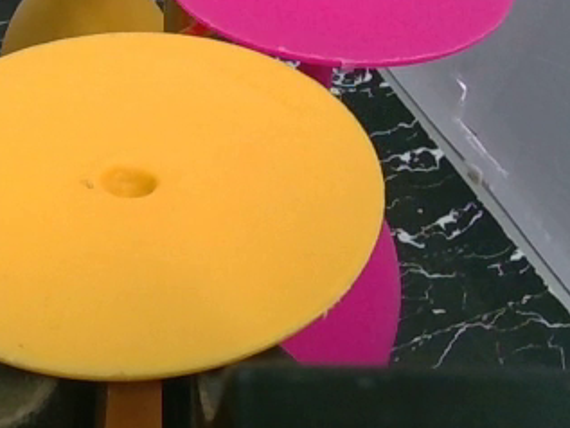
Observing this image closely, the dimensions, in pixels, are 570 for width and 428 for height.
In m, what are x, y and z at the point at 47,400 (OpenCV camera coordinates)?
(-0.023, 0.018, 0.067)

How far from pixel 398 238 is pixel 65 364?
1.578ft

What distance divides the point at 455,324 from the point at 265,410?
49.5cm

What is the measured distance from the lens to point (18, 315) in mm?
82

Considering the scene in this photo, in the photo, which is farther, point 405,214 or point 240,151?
point 405,214

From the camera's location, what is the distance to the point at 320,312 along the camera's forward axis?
0.089 meters

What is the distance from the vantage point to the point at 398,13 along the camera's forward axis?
14.3 cm

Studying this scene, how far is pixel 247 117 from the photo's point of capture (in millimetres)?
114

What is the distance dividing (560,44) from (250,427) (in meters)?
0.536

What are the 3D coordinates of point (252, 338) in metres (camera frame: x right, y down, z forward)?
(-0.004, 0.015, 0.084)

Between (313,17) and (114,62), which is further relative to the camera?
(313,17)

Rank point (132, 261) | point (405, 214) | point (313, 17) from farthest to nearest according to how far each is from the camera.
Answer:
1. point (405, 214)
2. point (313, 17)
3. point (132, 261)

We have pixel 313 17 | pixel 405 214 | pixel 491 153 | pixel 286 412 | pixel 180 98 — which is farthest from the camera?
pixel 491 153

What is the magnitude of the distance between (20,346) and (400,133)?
554 millimetres

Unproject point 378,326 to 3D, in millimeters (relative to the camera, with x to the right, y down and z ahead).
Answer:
(24, 29, 194)

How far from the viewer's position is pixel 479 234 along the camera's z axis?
56.4cm

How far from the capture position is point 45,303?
8.4cm

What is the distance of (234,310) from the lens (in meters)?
0.087

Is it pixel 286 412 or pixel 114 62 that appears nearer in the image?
pixel 286 412

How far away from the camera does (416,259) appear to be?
540 mm

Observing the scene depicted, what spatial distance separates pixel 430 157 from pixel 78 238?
1.746 ft

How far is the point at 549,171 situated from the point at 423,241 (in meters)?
0.108

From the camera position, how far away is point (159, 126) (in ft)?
0.364
